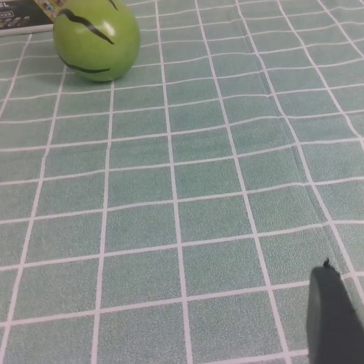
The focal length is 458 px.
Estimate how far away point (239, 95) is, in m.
0.412
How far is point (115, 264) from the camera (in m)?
0.281
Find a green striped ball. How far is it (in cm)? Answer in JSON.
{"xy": [96, 40], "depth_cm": 39.5}
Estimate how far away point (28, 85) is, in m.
0.448
